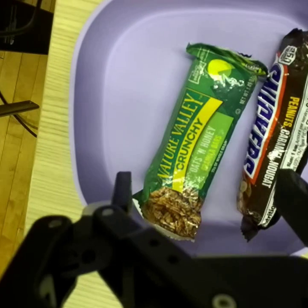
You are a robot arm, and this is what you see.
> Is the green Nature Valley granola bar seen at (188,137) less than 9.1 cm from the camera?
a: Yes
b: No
b
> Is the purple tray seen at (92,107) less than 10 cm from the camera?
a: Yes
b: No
b
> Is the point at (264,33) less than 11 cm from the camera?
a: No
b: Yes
a
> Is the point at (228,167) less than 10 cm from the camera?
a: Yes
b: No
b
